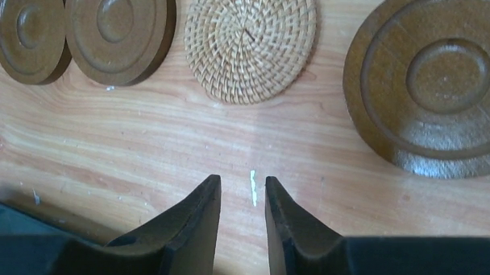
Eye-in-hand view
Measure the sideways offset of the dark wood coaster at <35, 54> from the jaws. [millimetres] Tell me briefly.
Just about 204 mm left.
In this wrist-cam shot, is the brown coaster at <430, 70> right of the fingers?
yes
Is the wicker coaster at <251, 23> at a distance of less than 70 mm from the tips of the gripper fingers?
no
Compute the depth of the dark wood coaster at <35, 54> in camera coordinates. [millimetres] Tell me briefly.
The depth is 295 mm.
